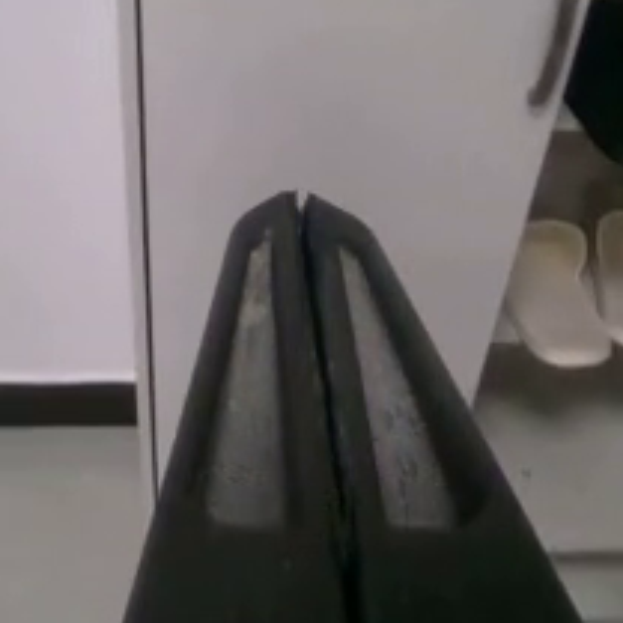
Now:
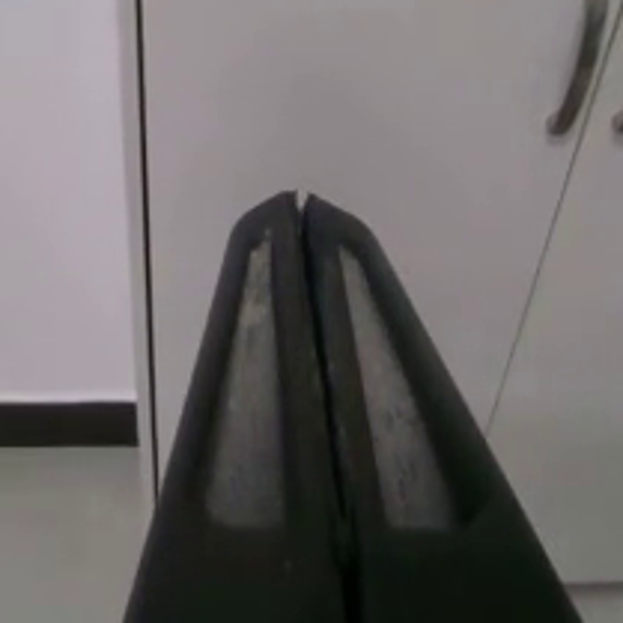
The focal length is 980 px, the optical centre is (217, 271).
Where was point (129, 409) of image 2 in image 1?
[129, 390]
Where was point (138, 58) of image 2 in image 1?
[136, 31]
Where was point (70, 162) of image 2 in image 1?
[70, 145]
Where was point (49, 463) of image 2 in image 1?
[50, 443]
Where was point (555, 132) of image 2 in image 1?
[535, 104]
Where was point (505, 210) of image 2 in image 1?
[487, 180]
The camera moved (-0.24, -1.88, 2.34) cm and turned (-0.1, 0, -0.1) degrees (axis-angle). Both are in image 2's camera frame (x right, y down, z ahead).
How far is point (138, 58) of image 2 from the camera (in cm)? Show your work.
In image 1: (136, 31)
Lens distortion: small
Without the rotation = (136, 31) rotated by (0.1, 0, 0.1) degrees = (136, 29)
Parallax in y = 29 - 58 = -29 px
Pixels from centre = 29 - 271 = -242 px
Depth = (focal length * move down - pixels from centre * move ahead) / parallax = (980 * (-1.88) - (-242) * 2.34) / (-29) = (-1842.4 - (-566.28)) / (-29) = -1276.12 / (-29) = 44.0 cm
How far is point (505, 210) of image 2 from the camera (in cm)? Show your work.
In image 1: (487, 180)
Lens distortion: small
Without the rotation = (487, 180) rotated by (0.1, 0, 0.1) degrees = (487, 179)
Parallax in y = 179 - 210 = -31 px
Pixels from centre = 179 - 271 = -92 px
Depth = (focal length * move down - pixels from centre * move ahead) / parallax = (980 * (-1.88) - (-92) * 2.34) / (-31) = (-1842.4 - (-215.28)) / (-31) = -1627.12 / (-31) = 52.5 cm
